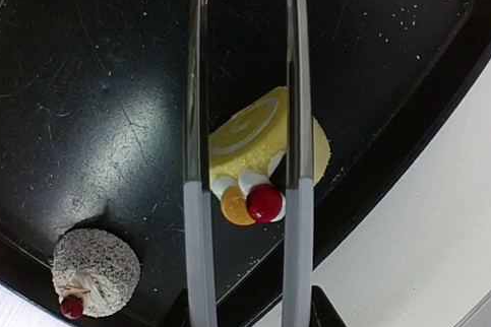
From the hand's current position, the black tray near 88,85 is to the left.
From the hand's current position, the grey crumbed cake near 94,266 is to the left.
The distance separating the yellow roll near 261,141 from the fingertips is 6 centimeters.
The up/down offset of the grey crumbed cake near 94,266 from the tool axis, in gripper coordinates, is 5 centimeters down.
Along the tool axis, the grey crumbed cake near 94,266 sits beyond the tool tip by 5 centimeters.
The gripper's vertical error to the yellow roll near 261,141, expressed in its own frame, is 2 centimeters up.
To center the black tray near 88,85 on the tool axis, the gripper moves 8 centimeters left and 3 centimeters up.
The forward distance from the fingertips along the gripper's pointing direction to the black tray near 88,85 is 10 centimeters.
